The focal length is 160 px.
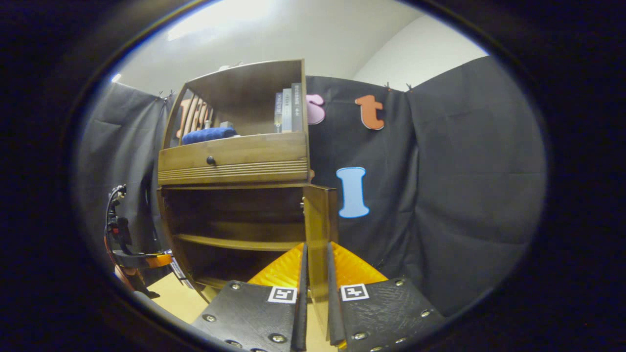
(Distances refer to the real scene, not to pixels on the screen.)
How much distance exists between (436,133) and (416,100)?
32.4 cm

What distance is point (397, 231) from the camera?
808mm

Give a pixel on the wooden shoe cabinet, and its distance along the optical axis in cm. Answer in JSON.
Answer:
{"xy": [234, 159], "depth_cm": 37.4}

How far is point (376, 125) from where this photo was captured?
0.816 metres

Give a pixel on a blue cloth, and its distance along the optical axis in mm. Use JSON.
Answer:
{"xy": [209, 135], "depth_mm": 388}

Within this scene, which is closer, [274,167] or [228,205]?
[274,167]

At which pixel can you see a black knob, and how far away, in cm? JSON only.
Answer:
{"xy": [210, 159], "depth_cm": 35.1}

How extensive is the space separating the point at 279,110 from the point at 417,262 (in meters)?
1.228

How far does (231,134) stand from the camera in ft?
1.500

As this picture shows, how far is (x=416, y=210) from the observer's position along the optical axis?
78.4 centimetres

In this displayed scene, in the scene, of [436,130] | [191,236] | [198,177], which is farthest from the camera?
[436,130]

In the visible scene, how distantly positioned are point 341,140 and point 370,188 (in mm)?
333

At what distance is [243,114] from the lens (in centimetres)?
70.7

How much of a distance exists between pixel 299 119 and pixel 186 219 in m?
0.642

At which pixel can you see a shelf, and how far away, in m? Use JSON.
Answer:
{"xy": [234, 242], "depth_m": 0.434}

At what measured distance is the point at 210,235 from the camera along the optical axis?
462 millimetres

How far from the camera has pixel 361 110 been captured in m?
0.816

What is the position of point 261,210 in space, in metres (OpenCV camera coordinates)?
(-0.239, 0.163, 0.687)

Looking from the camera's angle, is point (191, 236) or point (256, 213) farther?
point (256, 213)

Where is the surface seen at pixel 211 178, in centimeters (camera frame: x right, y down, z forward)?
(-28.0, -0.4, 36.3)

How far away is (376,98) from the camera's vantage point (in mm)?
834
